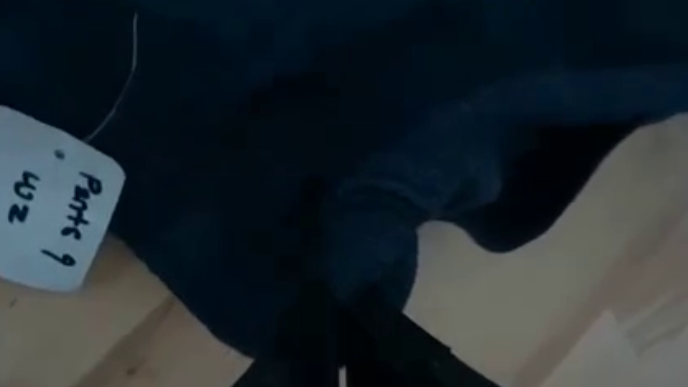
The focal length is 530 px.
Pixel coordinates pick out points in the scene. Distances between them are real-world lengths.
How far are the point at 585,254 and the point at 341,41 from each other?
14.2 centimetres

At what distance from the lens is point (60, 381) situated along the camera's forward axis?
0.148 meters

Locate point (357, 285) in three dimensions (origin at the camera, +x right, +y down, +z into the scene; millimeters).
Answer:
(2, 18, 104)

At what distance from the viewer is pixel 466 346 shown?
21.2 centimetres

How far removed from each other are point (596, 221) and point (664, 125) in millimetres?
57

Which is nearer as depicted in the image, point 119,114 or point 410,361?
point 410,361

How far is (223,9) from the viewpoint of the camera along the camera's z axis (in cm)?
16.2

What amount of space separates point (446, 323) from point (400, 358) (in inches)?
5.57

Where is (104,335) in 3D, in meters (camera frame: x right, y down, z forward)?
(-0.072, 0.042, 0.153)

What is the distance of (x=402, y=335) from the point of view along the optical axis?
7.9 cm

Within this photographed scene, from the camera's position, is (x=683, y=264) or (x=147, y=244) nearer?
(x=147, y=244)

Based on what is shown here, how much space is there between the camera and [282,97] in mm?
171

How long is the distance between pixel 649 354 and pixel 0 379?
270 millimetres

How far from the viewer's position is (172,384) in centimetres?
16.2

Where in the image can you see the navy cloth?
[372, 242]

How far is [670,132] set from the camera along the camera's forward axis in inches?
9.96

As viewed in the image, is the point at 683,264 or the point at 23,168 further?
the point at 683,264

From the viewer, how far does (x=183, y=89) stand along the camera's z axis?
160 mm
